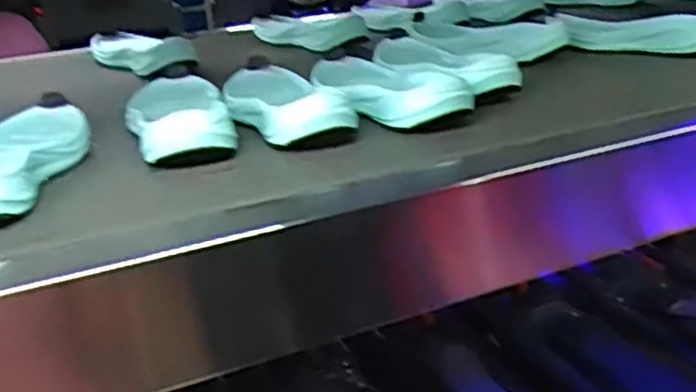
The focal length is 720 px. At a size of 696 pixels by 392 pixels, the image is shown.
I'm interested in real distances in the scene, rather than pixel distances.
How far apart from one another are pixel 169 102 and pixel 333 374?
0.539m

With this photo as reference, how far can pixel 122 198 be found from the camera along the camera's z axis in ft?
1.857

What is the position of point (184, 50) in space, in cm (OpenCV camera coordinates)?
(-20.4, -18.2, 89.4)

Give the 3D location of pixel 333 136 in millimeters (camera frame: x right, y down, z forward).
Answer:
(-12, -51, 610)

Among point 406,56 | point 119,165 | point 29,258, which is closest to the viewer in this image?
point 29,258

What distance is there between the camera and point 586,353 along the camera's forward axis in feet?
3.657

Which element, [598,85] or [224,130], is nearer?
[224,130]

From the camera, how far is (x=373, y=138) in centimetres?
62.0

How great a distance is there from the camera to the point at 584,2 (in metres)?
1.139

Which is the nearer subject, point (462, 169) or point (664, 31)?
point (462, 169)

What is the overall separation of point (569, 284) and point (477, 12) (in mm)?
478

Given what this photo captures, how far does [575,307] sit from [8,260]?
3.035 ft

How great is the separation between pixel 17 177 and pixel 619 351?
941mm

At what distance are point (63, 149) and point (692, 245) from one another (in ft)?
3.959

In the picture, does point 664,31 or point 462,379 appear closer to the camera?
point 664,31

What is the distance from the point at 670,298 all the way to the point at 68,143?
1004mm

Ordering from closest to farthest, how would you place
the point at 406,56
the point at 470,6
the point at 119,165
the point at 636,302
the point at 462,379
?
the point at 119,165 < the point at 406,56 < the point at 462,379 < the point at 470,6 < the point at 636,302

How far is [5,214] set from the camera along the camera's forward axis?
480 mm

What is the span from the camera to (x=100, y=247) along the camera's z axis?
52.5cm

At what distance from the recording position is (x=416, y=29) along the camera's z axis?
0.955m

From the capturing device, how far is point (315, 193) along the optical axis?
21.38 inches

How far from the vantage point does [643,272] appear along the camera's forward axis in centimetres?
122.9

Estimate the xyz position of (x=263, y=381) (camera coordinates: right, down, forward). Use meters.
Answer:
(-0.119, 0.260, 1.003)
